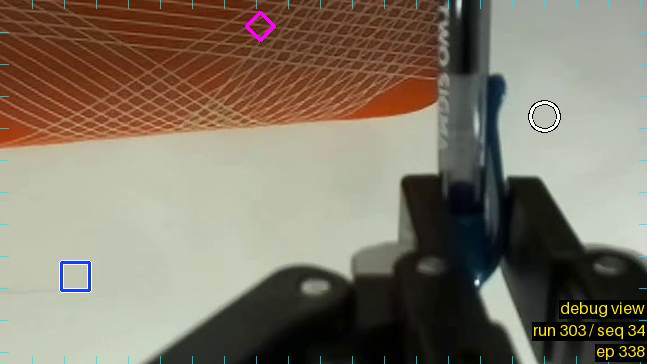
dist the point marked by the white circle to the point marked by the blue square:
70.4 cm
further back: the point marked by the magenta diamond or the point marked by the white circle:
The point marked by the white circle
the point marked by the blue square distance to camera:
107.8 cm
